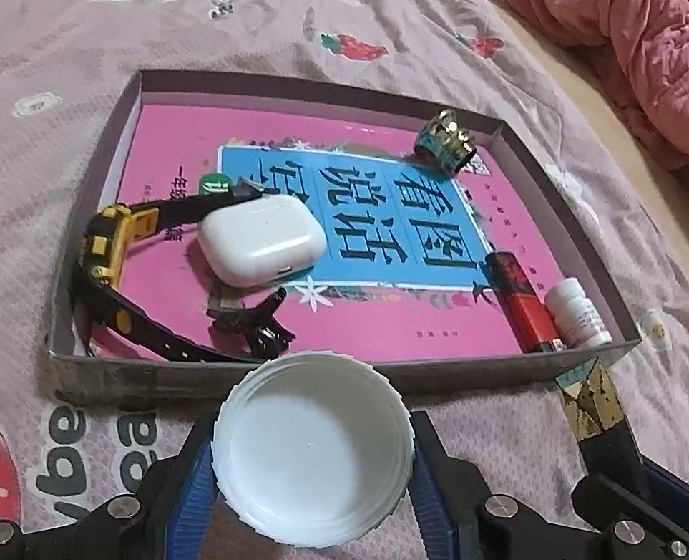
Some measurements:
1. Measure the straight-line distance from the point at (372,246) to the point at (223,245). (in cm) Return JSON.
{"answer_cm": 8.8}
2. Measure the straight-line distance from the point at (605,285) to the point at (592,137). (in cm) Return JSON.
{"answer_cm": 27.6}
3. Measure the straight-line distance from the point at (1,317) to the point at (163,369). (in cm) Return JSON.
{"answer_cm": 9.9}
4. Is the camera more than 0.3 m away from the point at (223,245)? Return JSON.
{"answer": false}
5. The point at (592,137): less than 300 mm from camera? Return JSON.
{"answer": false}
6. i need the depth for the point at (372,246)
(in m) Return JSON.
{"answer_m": 0.248}
